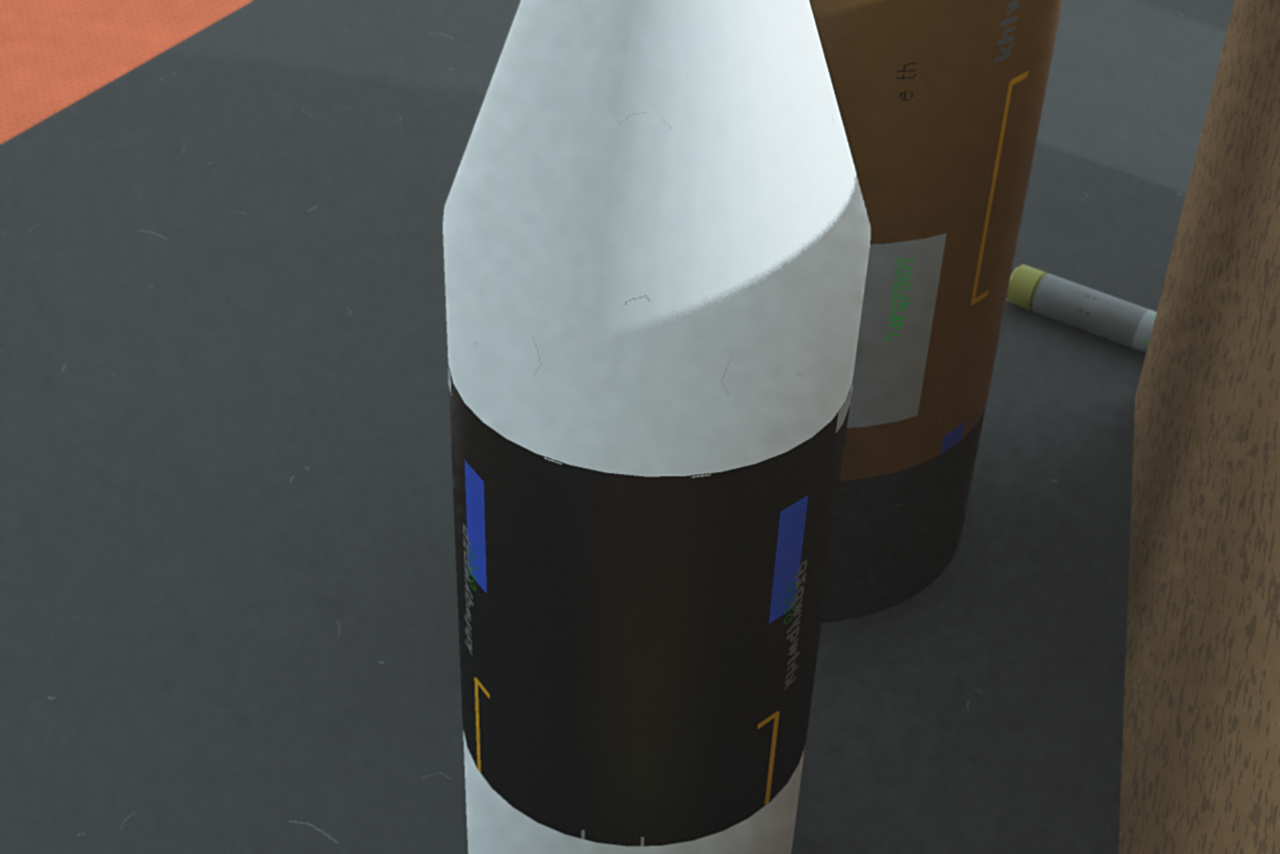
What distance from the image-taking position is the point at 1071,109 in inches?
23.36

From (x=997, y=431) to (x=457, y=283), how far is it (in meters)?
0.238

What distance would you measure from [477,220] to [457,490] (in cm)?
4.9

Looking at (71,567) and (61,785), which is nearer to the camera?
(61,785)

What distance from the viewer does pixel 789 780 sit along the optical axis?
0.284m

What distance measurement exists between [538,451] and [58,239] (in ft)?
1.038

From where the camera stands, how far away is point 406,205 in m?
0.521

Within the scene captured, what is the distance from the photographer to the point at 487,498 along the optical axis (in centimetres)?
24.3

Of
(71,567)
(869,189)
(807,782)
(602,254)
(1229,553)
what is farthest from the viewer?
(71,567)

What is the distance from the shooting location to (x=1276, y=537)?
226mm

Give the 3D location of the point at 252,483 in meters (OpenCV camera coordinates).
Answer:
(-0.094, 0.014, 0.408)

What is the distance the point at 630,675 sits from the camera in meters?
0.249

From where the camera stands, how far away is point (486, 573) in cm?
25.2

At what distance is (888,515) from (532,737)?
0.404 feet

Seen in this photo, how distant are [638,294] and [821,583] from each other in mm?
71

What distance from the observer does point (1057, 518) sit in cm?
40.7

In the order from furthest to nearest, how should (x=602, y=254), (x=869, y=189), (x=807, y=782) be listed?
(x=807, y=782) > (x=869, y=189) > (x=602, y=254)

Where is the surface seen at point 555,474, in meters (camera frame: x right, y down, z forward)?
(-0.012, 0.006, 0.230)

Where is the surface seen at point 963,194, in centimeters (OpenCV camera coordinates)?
(6.1, -4.4, 31.8)

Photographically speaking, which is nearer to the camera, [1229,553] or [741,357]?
[741,357]

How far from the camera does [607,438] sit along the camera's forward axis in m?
0.224

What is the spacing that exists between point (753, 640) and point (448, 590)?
0.463ft

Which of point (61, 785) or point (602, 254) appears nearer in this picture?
point (602, 254)
